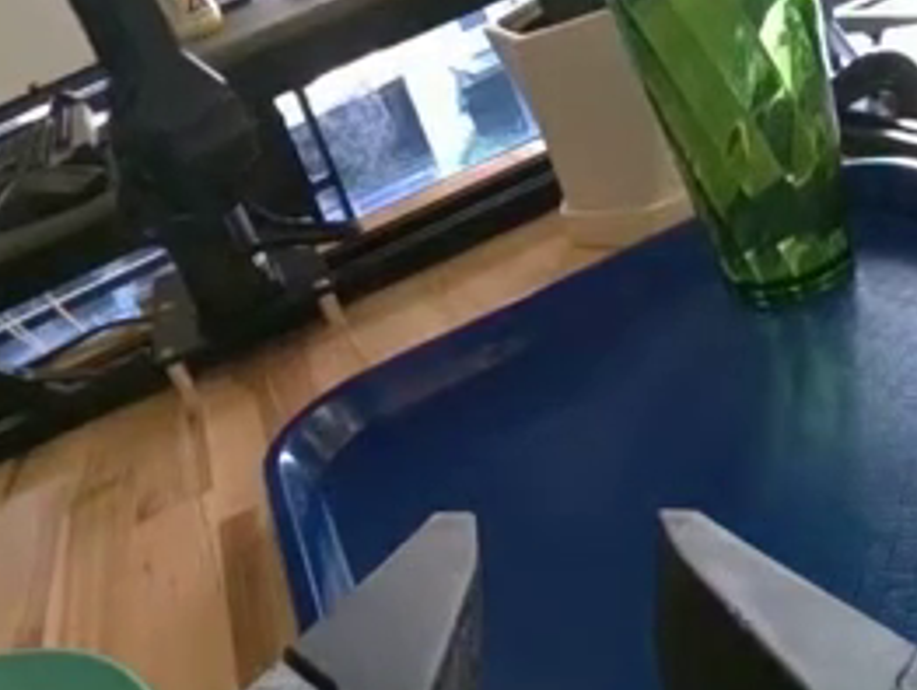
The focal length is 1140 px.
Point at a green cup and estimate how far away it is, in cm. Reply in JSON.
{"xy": [715, 5], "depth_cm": 47.9}
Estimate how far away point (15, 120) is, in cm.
314.4
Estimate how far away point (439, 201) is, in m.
0.826
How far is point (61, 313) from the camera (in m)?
1.075
